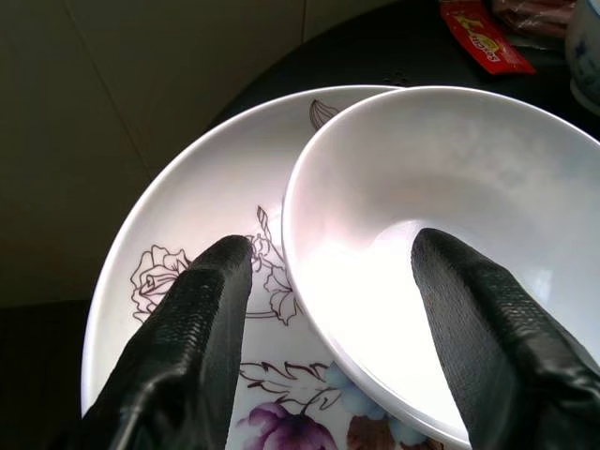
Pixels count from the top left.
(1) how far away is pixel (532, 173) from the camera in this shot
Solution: 158 mm
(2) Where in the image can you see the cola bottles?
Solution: I can't tell, because I don't see any cola bottles.
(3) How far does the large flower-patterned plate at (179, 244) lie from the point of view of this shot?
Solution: 153 mm
